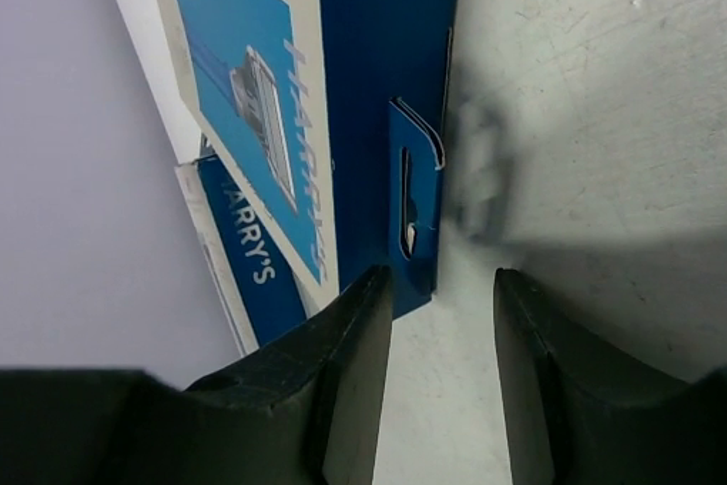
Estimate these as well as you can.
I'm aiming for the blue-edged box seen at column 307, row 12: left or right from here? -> left
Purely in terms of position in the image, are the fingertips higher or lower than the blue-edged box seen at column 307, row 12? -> lower
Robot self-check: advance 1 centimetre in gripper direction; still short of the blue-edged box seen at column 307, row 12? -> yep
